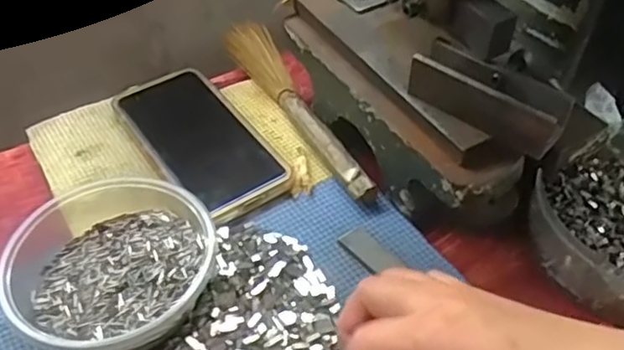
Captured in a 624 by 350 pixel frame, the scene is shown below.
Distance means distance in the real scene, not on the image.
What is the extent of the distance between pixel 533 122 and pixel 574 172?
0.13m

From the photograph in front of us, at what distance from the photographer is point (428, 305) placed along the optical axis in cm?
27.1

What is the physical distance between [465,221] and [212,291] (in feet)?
0.59

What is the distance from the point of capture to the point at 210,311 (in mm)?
345

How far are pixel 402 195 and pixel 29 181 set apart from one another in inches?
10.74

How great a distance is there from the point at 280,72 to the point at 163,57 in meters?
0.21

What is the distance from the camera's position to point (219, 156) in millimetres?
438

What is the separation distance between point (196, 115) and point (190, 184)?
2.73 inches

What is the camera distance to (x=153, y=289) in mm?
341

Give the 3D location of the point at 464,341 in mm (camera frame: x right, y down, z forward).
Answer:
(63, 68, 250)

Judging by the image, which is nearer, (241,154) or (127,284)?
(127,284)

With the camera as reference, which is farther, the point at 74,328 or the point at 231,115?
the point at 231,115

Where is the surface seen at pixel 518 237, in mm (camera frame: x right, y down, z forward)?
(139, 42, 408)

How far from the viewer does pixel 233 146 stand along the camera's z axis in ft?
1.46

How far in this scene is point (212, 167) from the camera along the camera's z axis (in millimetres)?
430

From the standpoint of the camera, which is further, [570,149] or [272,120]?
[272,120]

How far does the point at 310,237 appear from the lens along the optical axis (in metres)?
0.40

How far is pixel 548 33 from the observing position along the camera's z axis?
0.42m

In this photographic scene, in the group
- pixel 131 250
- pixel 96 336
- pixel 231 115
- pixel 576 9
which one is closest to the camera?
pixel 96 336

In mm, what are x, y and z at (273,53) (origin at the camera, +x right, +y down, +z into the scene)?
(-34, -106, 528)

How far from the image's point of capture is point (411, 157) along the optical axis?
0.38 meters

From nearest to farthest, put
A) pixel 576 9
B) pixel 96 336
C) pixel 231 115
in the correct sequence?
pixel 96 336
pixel 576 9
pixel 231 115

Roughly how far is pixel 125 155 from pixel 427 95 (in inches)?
9.01
